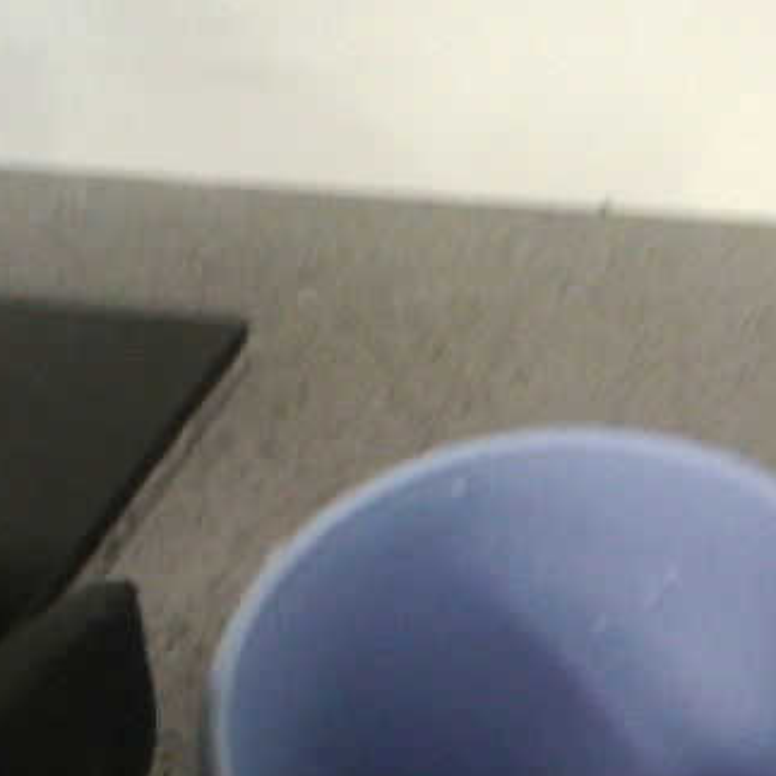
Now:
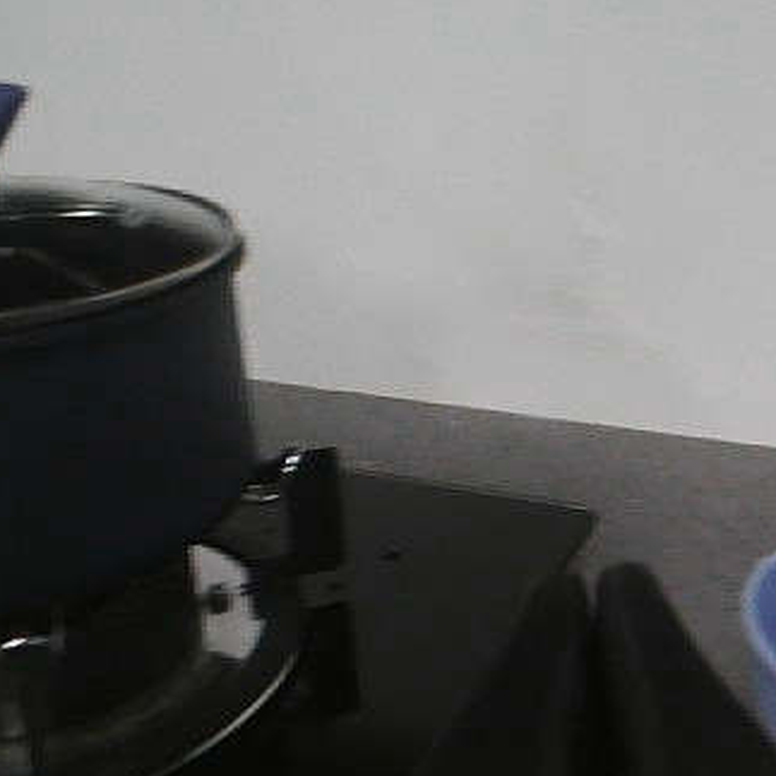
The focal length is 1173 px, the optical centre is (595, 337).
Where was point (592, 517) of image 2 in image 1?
[240, 335]
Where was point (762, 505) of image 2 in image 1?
[477, 288]
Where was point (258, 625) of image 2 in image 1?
out of view
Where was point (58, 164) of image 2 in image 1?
out of view
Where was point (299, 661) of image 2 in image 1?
out of view
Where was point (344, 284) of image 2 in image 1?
out of view
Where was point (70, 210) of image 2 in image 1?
out of view
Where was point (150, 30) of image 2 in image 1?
out of view
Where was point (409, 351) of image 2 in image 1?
[11, 103]
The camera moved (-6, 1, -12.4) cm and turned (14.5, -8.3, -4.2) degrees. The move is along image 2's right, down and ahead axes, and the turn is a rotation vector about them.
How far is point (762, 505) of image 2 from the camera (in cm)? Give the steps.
Same point in image 1: (477, 288)
Lens distortion: small
Corrected for the turn = (477, 288) rotated by (-14.5, 8.3, 4.2) degrees = (640, 586)
Disparity in x = 640 − 762 = -122 px
Pixels from centre = 640 − 595 = 45 px
Depth = (focal length × move right − pixels from centre × move ahead) / disparity = (1173 × (-6) − 45 × (-12.4)) / (-122) = (-7038 − (-558)) / (-122) = -6480 / (-122) = 53.1 cm
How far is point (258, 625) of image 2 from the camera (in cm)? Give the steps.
Same point in image 1: out of view, so can't triangulate
Depth ≈ 41.5 cm
